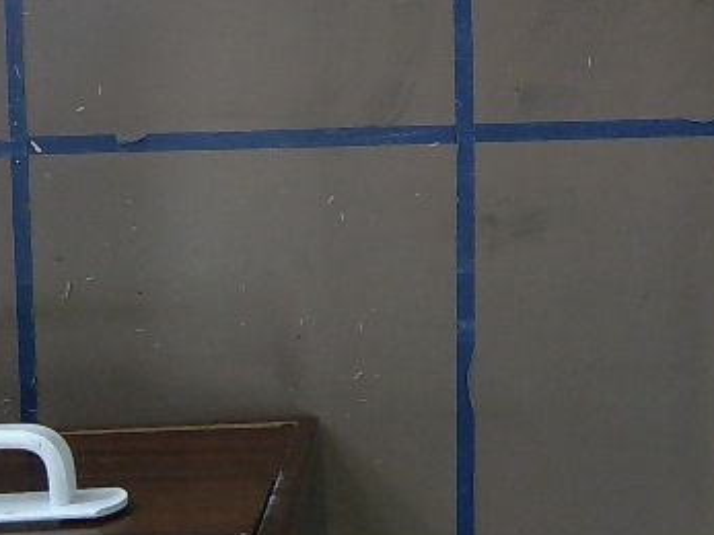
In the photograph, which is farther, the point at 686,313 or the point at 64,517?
the point at 686,313

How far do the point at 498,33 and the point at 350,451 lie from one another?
24.0 centimetres

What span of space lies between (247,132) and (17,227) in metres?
0.139

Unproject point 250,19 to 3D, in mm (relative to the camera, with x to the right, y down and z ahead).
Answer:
(-58, -133, 517)

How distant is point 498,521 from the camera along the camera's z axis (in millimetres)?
529

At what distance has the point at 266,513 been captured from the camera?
36.2 cm

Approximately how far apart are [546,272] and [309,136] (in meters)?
0.148

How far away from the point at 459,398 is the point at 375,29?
0.205 metres

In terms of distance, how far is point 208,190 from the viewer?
0.522 metres

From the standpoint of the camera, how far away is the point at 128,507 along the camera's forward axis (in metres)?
0.401

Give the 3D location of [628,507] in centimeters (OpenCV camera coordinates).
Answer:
(14.9, 13.2, 52.8)

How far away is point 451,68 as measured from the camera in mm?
517

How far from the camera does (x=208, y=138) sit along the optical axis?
0.521 meters

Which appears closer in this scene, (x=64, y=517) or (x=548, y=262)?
(x=64, y=517)

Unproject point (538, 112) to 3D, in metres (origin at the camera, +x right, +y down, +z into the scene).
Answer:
(0.096, -0.083, 0.518)

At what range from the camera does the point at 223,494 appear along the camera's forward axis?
404 millimetres

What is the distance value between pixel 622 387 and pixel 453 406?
0.092 meters

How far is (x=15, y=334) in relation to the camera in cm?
52.7

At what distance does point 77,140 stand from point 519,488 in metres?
0.310

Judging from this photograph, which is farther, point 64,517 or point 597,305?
point 597,305

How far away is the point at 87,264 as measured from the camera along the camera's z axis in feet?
1.723
